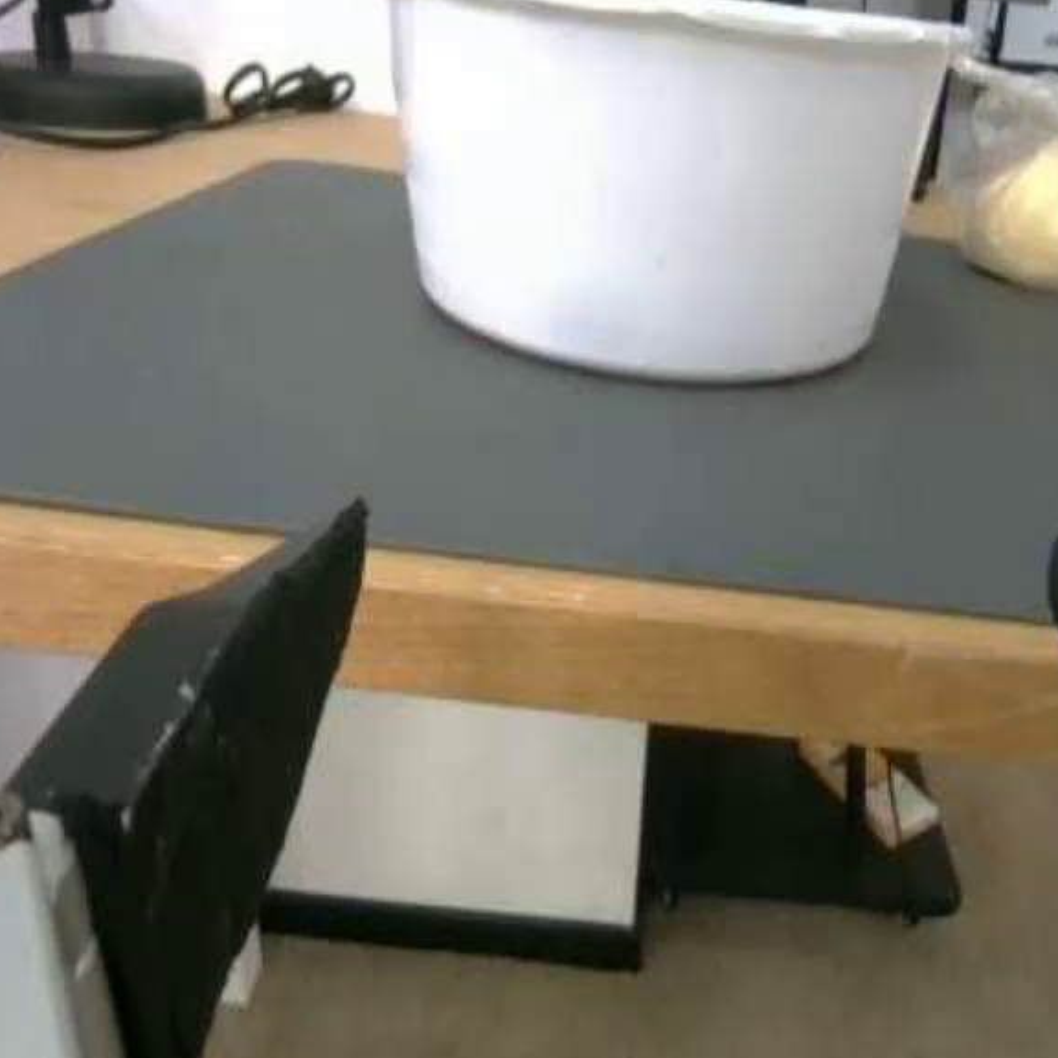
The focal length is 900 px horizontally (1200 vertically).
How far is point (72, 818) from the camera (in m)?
0.078
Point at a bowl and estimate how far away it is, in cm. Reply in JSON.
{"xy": [664, 191], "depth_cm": 28.0}
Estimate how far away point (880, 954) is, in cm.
120.5
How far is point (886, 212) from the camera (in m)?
0.323
